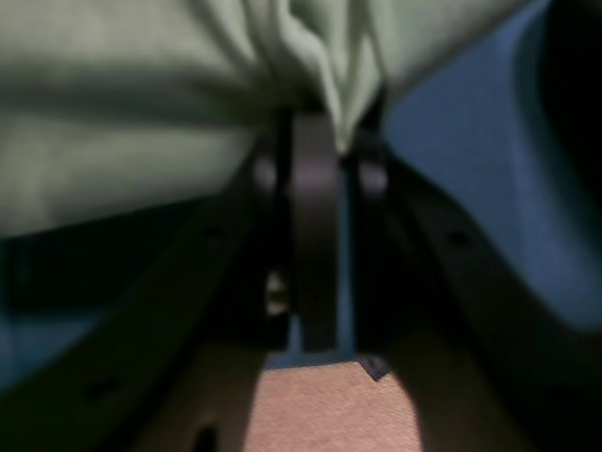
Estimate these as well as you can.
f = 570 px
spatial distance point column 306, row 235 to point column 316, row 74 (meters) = 0.03
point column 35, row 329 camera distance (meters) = 0.20
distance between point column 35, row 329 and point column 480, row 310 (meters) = 0.18
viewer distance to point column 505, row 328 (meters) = 0.07
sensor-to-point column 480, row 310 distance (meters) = 0.07
